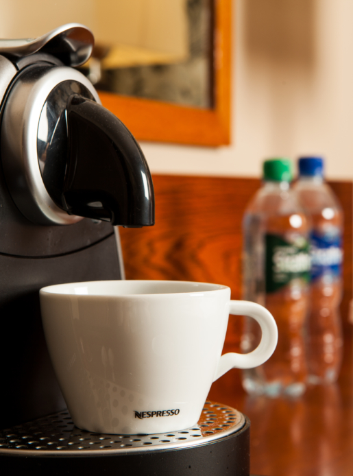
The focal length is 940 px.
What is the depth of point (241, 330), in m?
0.88
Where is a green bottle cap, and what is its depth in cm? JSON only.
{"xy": [277, 170], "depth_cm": 80.9}
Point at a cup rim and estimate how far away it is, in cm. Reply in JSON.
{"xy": [131, 282], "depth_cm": 52.5}
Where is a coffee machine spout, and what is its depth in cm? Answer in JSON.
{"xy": [105, 169], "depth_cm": 46.9}
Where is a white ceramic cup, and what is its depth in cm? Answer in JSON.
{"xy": [142, 350], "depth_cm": 45.4}
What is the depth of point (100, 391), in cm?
46.3
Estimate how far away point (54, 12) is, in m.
0.70
